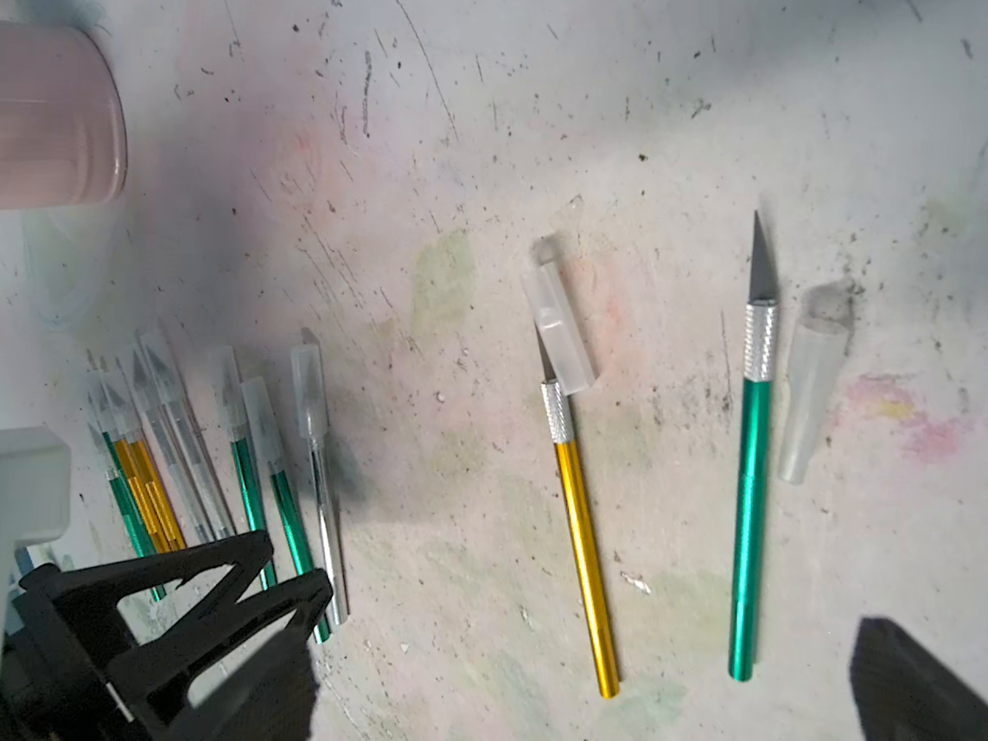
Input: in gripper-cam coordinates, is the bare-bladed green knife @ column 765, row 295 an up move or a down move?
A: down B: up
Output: B: up
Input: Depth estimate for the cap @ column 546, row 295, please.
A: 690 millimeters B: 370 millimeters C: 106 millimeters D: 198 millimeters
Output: D: 198 millimeters
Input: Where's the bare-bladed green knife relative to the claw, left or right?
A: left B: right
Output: B: right
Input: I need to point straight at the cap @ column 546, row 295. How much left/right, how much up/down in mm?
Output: left 9 millimeters; up 5 millimeters
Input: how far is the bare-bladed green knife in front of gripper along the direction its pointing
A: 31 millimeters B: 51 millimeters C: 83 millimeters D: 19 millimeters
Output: C: 83 millimeters
